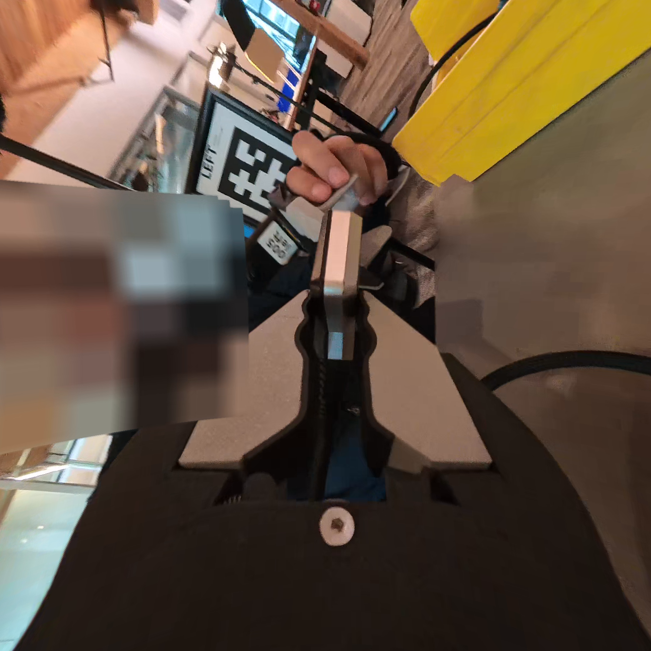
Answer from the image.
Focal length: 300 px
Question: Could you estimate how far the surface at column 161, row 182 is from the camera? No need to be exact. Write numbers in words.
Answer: thirteen feet

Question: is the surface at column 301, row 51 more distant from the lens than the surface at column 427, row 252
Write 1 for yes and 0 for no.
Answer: 1

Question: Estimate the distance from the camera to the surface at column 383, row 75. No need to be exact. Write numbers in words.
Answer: eleven feet

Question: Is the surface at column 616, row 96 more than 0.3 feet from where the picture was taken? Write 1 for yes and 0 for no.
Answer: 1

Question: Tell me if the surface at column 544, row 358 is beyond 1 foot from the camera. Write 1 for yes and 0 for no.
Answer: 0

